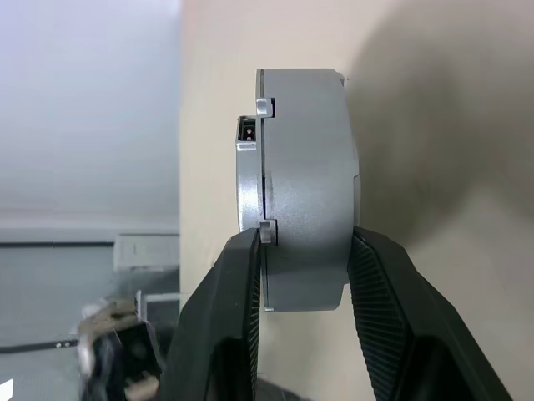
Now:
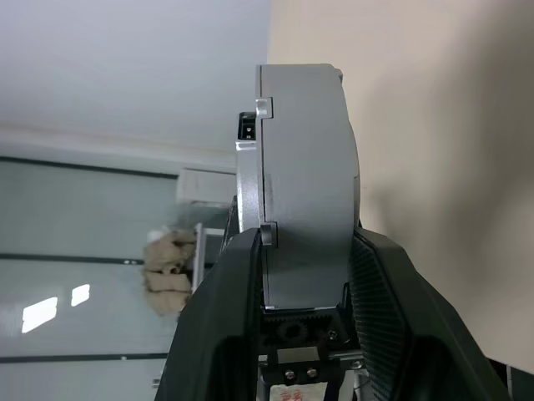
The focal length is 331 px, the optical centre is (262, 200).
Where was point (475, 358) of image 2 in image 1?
on the gripper
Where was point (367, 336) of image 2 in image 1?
on the gripper
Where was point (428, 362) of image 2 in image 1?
on the gripper
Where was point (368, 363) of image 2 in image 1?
on the gripper
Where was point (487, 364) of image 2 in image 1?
on the gripper
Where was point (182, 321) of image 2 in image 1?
on the gripper
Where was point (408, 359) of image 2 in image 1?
on the gripper
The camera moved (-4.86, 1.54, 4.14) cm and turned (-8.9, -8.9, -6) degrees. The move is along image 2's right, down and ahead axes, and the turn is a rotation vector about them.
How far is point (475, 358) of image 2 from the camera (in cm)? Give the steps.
Match in image 1: it moves with the camera, so can't triangulate
Estimated depth ≈ 5.8 cm
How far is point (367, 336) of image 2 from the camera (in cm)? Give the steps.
Match in image 1: it moves with the camera, so can't triangulate
Estimated depth ≈ 7.8 cm
